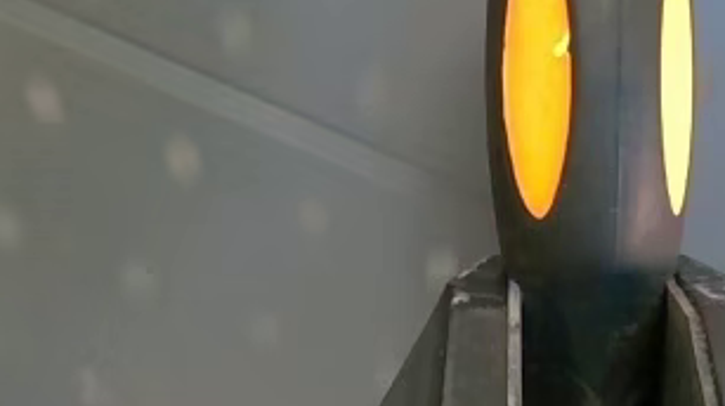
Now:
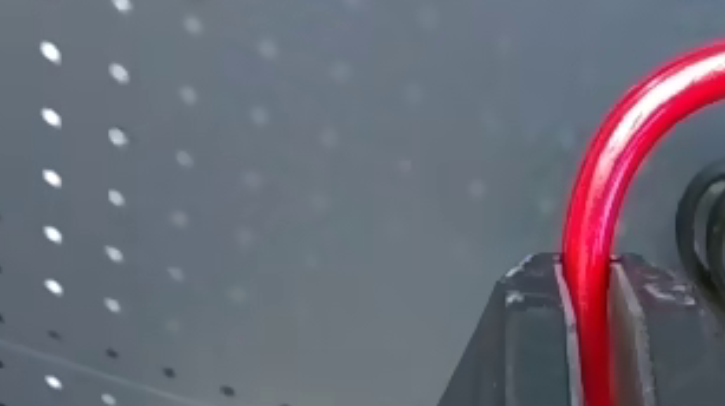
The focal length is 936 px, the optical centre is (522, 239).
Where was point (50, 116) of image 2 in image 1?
out of view
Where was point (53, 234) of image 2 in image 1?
out of view
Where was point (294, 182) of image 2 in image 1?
out of view
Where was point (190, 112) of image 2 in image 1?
out of view
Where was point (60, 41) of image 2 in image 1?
out of view
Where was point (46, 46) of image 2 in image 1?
out of view
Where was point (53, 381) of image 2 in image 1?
out of view
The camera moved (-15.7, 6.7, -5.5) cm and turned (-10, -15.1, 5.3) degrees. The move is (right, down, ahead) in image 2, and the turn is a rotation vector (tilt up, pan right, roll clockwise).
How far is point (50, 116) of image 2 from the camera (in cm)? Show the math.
In image 1: out of view, so can't triangulate
Depth by eye ≈ 31.8 cm
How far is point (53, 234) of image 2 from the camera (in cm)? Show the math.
In image 1: out of view, so can't triangulate
Depth by eye ≈ 34.1 cm
